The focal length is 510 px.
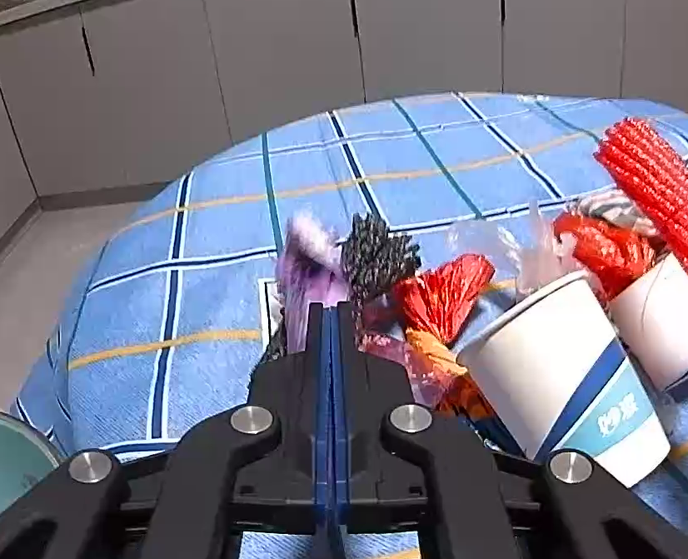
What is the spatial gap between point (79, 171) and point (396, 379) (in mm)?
1802

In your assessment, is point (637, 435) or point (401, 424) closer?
point (401, 424)

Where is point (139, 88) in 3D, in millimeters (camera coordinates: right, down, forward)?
(-631, -569, 1410)

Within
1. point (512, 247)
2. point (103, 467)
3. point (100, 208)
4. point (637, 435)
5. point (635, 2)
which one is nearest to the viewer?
point (103, 467)

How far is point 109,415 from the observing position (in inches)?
10.09

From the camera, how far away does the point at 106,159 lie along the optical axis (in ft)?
5.153

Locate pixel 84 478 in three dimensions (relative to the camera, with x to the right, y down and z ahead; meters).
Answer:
(-0.038, 0.031, 0.066)

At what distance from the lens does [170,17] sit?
4.174 feet

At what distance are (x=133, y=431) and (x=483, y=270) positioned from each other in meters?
0.211

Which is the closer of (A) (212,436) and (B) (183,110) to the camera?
(A) (212,436)

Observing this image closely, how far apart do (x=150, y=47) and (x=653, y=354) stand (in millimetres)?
1504

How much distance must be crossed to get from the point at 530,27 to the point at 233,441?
60.09 inches

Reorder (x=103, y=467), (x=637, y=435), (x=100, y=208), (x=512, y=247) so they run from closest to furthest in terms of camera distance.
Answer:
1. (x=103, y=467)
2. (x=637, y=435)
3. (x=512, y=247)
4. (x=100, y=208)

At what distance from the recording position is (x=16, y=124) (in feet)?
4.834

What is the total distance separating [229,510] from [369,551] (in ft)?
0.498

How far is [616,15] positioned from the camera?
1247 millimetres

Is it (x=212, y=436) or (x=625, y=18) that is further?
(x=625, y=18)

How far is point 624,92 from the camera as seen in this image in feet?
4.605

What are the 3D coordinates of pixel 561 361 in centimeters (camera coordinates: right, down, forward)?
(8.0, 3.3, 17.8)

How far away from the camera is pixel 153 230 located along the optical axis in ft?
1.305

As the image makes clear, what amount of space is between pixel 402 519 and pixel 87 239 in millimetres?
1705

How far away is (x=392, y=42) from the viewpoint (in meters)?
1.331

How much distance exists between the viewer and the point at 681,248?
16.4 centimetres
